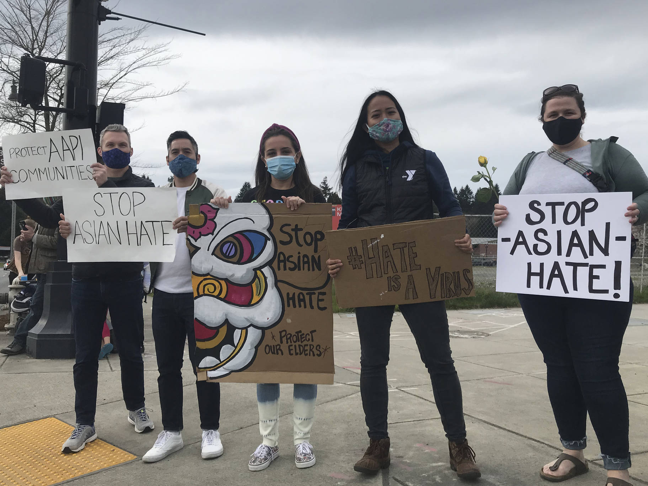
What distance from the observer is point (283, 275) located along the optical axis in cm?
309

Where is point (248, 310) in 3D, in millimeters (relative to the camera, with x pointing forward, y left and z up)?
(3118, 436, -390)

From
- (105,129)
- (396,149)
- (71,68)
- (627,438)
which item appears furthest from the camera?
(71,68)

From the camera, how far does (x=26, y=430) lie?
366 cm

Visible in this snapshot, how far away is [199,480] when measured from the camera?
2.82m

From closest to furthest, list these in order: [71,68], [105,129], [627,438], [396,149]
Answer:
[627,438] < [396,149] < [105,129] < [71,68]

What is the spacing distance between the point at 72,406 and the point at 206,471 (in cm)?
181

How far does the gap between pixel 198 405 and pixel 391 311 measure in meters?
1.89

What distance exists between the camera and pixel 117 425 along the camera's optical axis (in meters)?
3.75

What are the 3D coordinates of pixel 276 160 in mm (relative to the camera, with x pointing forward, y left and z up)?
(3138, 274, 482)

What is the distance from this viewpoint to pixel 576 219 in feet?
8.76

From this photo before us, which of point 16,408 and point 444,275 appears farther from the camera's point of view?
point 16,408

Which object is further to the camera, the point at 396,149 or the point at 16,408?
the point at 16,408

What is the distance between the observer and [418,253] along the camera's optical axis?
9.54 feet

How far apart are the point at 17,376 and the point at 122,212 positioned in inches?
108

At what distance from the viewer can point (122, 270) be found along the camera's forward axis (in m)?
3.39

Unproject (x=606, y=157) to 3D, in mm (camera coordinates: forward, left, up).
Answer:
(2683, -1411, 429)

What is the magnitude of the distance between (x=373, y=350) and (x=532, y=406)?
182cm

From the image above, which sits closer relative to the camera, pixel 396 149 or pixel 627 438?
pixel 627 438

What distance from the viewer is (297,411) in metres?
3.08

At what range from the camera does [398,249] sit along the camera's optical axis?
293 cm

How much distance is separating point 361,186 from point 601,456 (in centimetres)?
184

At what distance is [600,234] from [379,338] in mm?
1229
